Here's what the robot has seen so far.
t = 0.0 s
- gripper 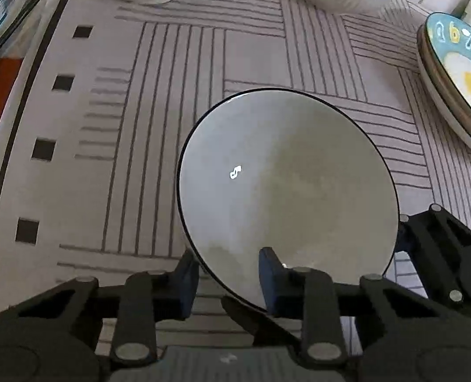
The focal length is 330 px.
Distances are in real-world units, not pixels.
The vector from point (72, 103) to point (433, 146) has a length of twelve inches.
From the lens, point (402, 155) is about ten inches away.
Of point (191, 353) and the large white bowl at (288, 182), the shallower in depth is point (191, 353).
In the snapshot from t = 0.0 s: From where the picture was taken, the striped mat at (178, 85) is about nine inches away.
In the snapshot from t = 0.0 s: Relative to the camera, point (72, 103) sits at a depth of eight inches.
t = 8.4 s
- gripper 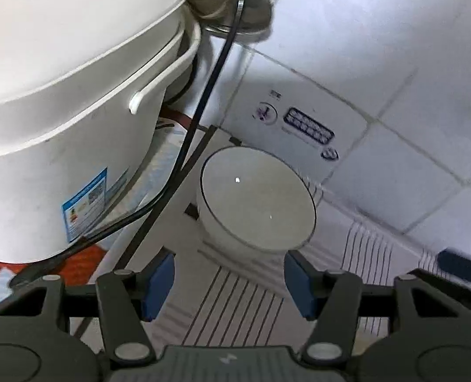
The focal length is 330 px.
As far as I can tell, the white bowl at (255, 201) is thirteen inches from the camera.
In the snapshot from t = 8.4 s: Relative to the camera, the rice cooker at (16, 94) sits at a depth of four inches.
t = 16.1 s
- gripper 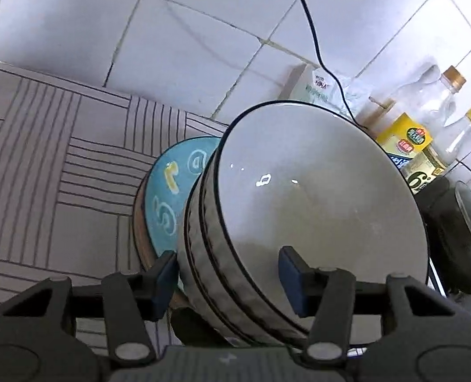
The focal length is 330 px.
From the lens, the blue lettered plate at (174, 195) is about eleven inches away.
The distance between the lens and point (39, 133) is ten inches.
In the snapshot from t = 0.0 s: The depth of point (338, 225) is seven inches.
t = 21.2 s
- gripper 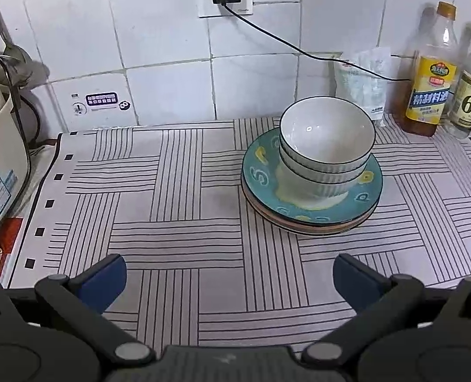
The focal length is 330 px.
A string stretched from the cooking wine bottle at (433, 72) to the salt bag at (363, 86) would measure five inches.
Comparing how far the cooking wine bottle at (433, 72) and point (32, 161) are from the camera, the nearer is the cooking wine bottle at (433, 72).
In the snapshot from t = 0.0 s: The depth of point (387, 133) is ten inches.
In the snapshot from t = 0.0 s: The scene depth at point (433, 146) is ten inches.
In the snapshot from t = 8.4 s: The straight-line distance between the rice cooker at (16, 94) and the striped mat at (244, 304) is ten inches.
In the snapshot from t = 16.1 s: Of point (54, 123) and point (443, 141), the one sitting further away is point (443, 141).
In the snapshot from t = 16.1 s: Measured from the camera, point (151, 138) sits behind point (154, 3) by two inches.
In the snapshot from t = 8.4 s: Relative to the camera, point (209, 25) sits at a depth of ten inches.
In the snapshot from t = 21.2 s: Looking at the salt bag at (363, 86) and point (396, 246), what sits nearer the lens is point (396, 246).
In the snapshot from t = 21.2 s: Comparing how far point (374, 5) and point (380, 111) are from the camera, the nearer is point (374, 5).
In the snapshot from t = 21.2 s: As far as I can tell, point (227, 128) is twenty-three inches from the camera.
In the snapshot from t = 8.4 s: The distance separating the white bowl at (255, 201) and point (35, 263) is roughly eight inches.
